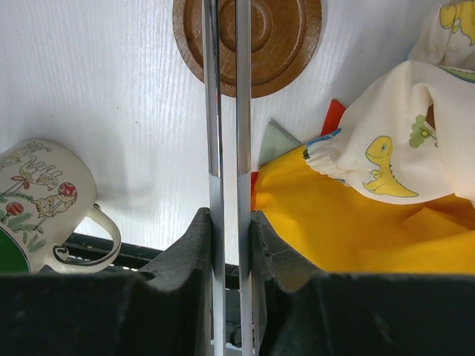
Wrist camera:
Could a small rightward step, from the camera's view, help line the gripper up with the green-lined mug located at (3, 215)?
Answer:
no
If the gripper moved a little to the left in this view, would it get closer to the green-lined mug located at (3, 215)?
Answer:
yes
